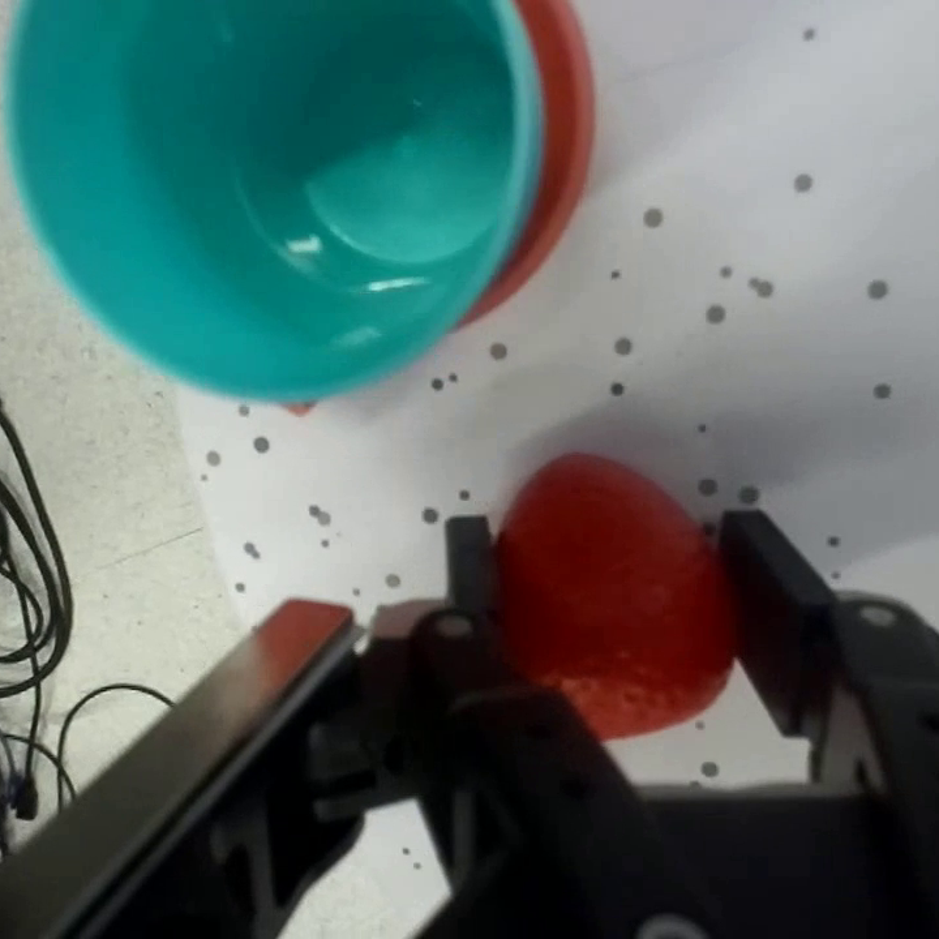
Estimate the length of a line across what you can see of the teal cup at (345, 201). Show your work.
Actual span ≈ 4.8 cm
Endpoints: (21, 201), (531, 201)
Span in pixels = 531 − 21 = 510 px
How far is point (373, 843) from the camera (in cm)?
20.1
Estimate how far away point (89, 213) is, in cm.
9.6
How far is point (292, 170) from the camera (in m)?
0.15
